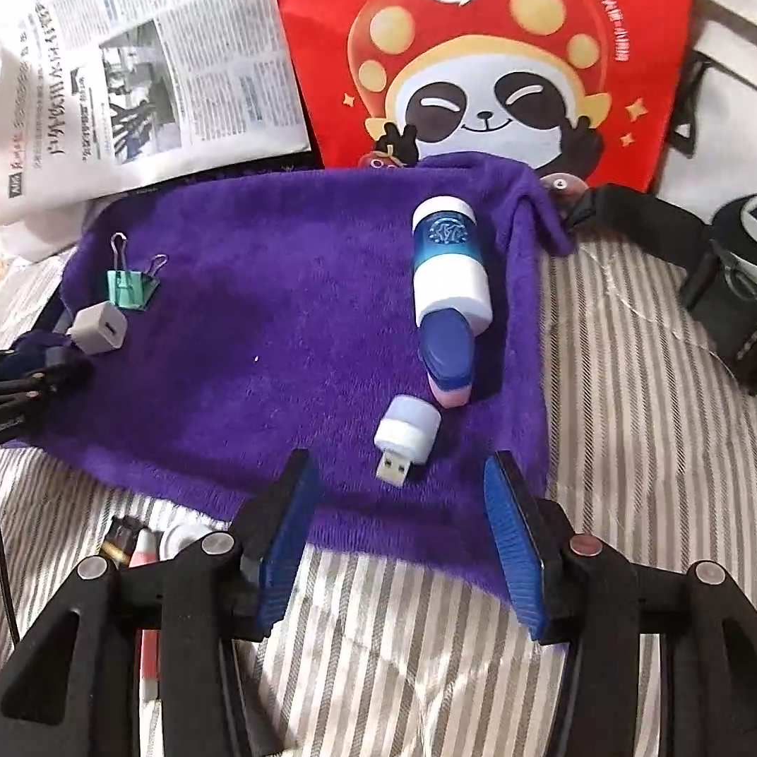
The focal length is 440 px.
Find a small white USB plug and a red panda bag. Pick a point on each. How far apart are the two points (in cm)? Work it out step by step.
Small white USB plug: at (404, 431), depth ≈ 16.9 cm
Red panda bag: at (478, 25), depth ≈ 18.0 cm
Difference across the image ≈ 20.6 cm
Depth difference = 18.0 − 16.9 = 1.1 cm
Distance = √(difference across the image² + depth difference²) = √(20.6² + 1.1²) = 20.6 cm
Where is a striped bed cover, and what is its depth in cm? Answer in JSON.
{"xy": [640, 435], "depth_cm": 18.0}
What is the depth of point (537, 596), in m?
0.07
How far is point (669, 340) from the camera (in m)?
0.21
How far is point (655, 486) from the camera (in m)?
0.17
